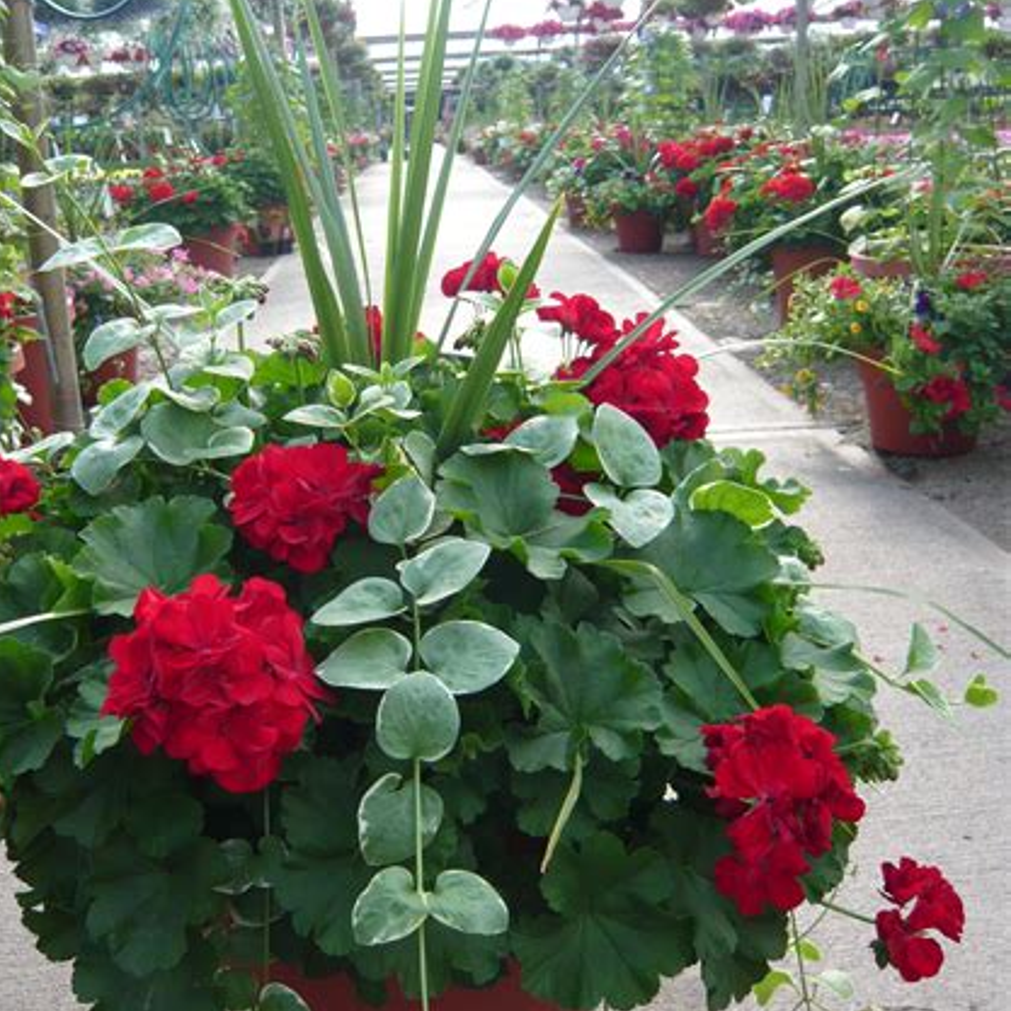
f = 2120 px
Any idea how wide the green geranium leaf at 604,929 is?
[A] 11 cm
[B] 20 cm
[A] 11 cm
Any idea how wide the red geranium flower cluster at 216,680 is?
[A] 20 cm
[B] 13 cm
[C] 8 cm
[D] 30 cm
[B] 13 cm
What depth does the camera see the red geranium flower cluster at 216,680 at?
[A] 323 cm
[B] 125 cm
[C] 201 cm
[B] 125 cm
